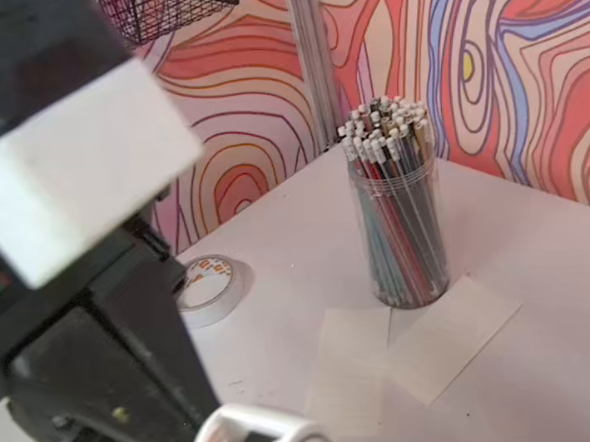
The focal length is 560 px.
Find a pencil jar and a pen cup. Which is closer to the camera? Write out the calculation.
Pencil jar: at (389, 151), depth ≈ 47.9 cm
Pen cup: at (406, 251), depth ≈ 53.9 cm
Compare the depths: 47.9 < 53.9
Closer: pencil jar
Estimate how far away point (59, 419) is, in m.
0.16
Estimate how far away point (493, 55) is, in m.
0.67
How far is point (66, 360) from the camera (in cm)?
14.8
